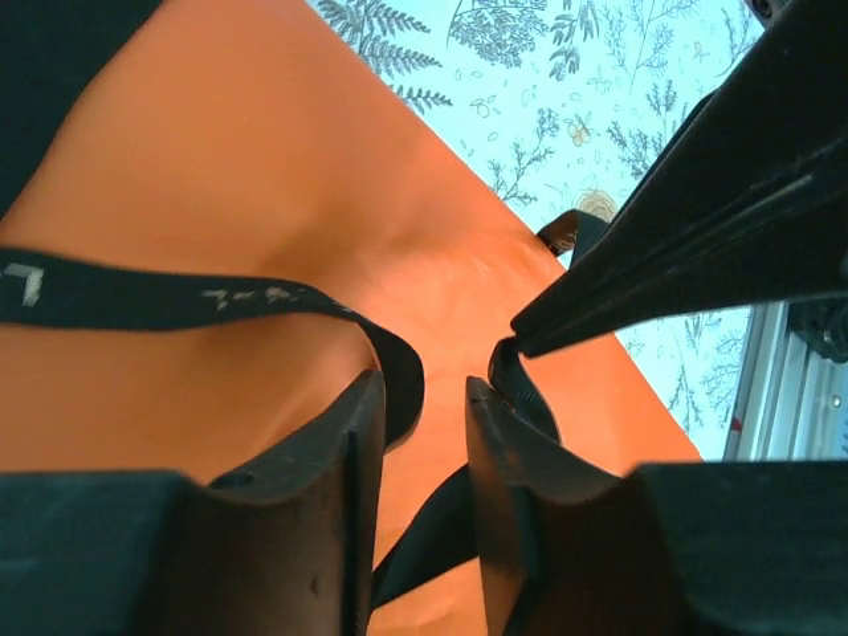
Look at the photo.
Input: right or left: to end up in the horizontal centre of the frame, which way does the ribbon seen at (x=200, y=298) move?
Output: right
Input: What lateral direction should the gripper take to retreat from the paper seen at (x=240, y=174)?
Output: right
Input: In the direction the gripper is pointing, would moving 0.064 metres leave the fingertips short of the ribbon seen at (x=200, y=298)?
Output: no
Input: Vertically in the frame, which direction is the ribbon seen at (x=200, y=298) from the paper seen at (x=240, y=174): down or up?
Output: down
